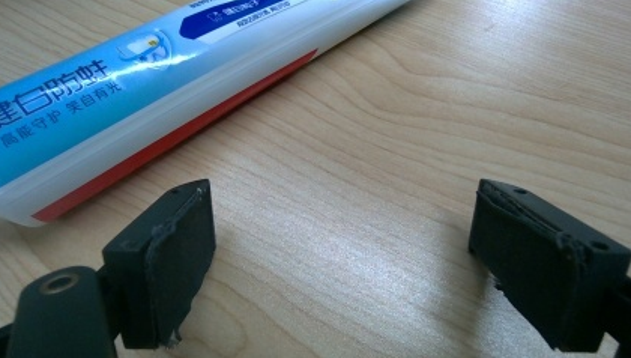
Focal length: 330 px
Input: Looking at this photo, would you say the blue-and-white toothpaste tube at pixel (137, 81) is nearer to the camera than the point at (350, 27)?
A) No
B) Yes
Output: B
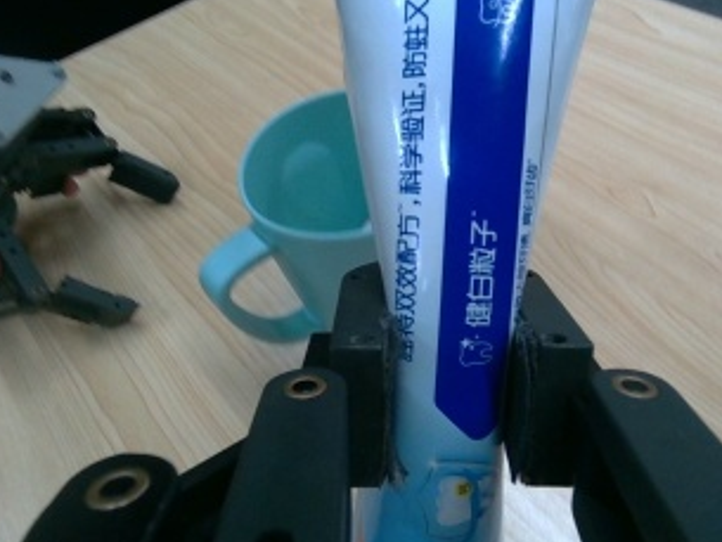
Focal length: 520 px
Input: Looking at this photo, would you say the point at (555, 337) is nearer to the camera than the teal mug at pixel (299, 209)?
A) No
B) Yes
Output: B
